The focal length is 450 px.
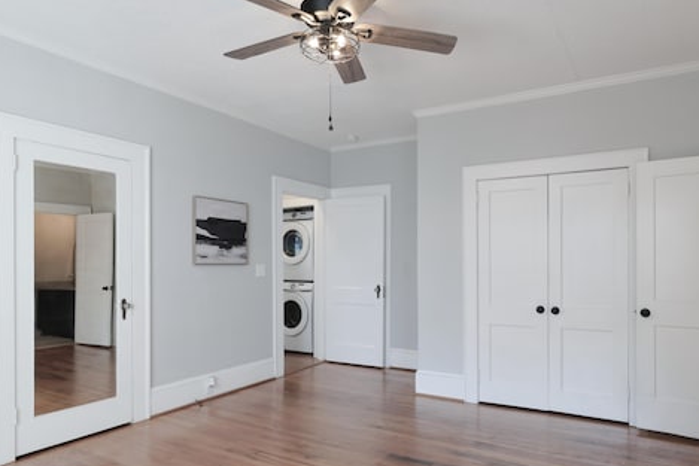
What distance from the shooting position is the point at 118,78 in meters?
3.74

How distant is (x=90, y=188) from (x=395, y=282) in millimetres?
3177

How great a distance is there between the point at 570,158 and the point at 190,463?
3574mm

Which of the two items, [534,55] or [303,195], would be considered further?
[303,195]

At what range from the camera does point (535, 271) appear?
3.66 m

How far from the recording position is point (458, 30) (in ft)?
9.30

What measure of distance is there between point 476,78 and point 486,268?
5.28ft

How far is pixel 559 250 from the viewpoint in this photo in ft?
11.7

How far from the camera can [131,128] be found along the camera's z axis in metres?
3.82

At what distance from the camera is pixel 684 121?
10.3ft

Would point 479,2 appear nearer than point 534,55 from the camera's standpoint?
Yes

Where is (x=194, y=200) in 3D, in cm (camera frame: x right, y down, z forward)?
(-137, -28, 425)

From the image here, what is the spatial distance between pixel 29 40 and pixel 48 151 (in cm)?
70

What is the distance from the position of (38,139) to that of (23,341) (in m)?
1.34

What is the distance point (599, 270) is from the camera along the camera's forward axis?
3.39 metres

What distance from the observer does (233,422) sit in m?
3.62

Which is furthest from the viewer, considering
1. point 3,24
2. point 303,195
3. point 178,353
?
point 303,195

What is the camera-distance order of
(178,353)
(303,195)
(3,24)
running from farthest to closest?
1. (303,195)
2. (178,353)
3. (3,24)

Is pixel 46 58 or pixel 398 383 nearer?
pixel 46 58

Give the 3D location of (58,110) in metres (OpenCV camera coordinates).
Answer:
(-1.98, -0.83, 3.40)

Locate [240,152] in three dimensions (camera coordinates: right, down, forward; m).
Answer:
(-1.06, -0.79, 4.71)

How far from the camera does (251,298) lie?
4.71 metres

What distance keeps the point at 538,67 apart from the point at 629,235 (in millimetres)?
1472
